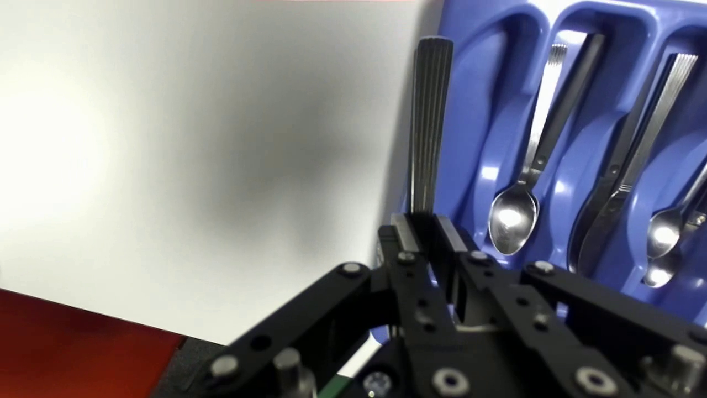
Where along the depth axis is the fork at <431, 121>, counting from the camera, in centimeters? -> 15.3 cm.
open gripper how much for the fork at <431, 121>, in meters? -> 0.013 m.
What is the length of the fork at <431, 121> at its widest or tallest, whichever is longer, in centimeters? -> 7.1 cm.
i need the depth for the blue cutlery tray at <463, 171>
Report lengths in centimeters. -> 35.8 cm.
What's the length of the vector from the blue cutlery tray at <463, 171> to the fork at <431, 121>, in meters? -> 0.219 m.
